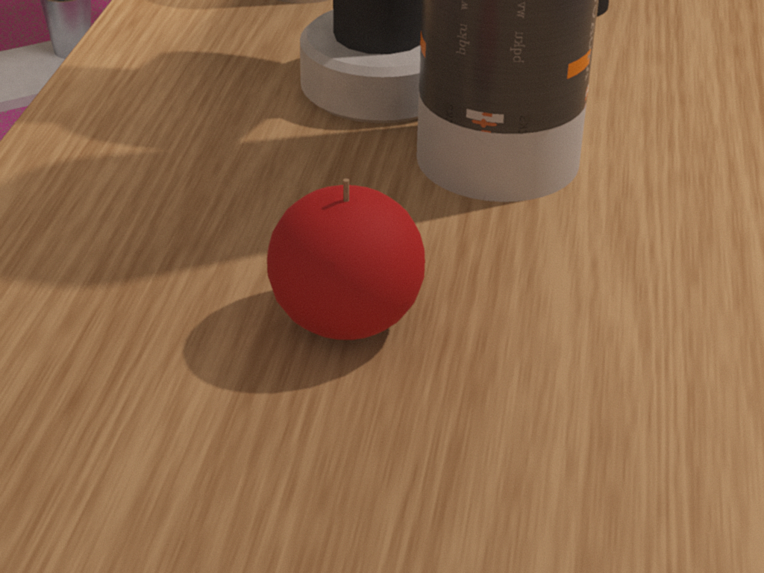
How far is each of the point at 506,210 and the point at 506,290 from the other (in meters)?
0.071

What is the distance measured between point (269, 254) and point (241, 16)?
0.334 metres

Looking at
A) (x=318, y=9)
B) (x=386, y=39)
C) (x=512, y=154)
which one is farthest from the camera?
(x=318, y=9)

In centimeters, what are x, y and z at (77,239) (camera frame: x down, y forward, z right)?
(-2.3, 68.1, -15.0)

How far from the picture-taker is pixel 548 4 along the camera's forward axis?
2.146 feet

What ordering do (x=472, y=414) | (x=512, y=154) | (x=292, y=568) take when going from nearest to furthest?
(x=292, y=568)
(x=472, y=414)
(x=512, y=154)

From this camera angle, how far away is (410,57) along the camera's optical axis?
771mm

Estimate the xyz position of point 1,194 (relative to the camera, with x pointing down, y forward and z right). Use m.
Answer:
(-0.048, 0.714, -0.196)

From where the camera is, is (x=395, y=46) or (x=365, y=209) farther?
(x=395, y=46)

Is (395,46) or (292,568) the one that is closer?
(292,568)

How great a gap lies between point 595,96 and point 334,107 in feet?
0.509

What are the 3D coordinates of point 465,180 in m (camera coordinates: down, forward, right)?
(-0.055, 0.714, 0.043)

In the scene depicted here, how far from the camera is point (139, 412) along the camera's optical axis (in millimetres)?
578

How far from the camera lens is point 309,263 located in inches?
22.89

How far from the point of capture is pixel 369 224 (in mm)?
585

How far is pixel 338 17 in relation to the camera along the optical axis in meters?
0.776

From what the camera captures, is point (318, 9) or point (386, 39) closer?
point (386, 39)

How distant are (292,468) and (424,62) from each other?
247 millimetres

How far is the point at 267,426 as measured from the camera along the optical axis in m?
0.572

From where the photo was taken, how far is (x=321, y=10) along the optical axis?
0.902 metres

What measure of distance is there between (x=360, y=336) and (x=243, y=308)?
0.066 m

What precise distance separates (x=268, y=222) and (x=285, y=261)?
4.38 inches

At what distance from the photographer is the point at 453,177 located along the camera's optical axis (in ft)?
2.353
